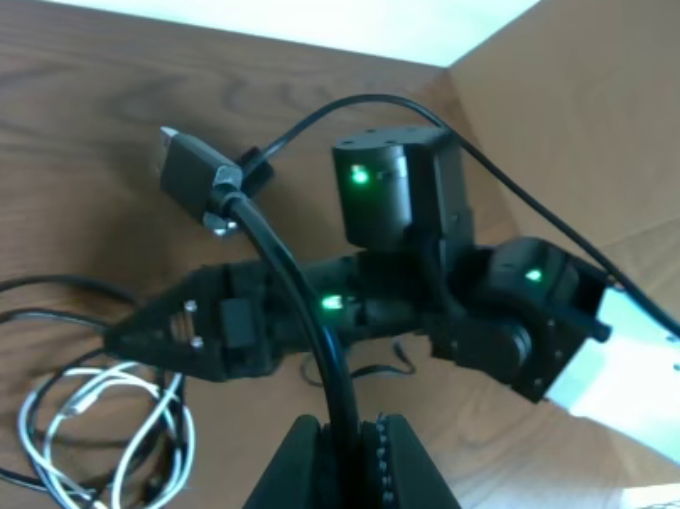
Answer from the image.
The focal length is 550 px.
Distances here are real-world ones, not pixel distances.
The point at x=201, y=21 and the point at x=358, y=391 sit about 43.3 centimeters from each other.
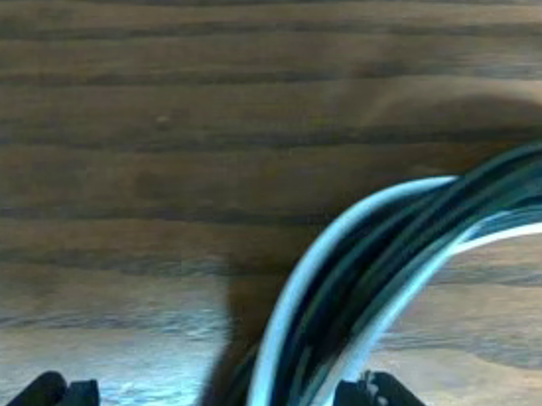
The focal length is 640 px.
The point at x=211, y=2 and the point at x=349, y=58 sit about 2.8 centimeters from each other.
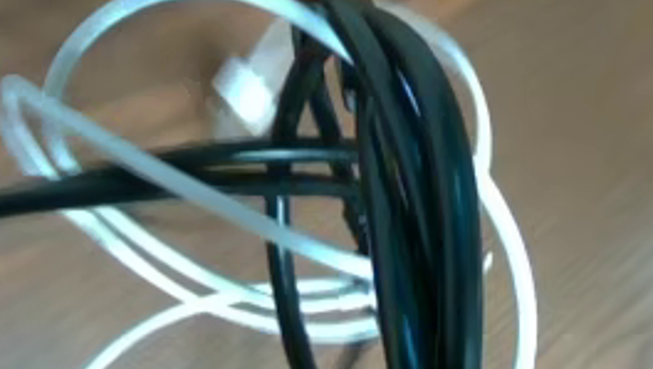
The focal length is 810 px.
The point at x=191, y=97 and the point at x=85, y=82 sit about 3.5 centimeters from each other.
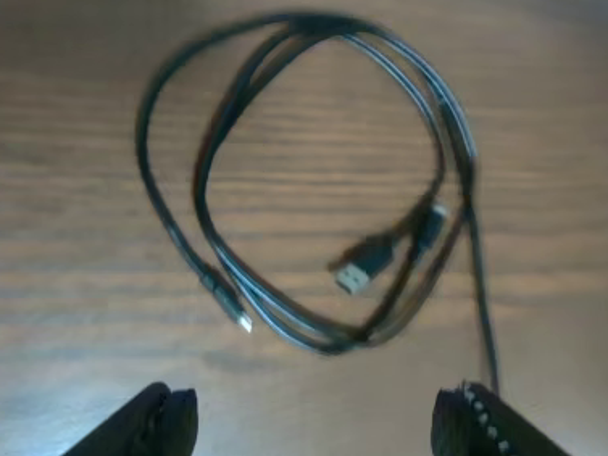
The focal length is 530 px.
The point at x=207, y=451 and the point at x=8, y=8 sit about 20.3 centimeters from each other.
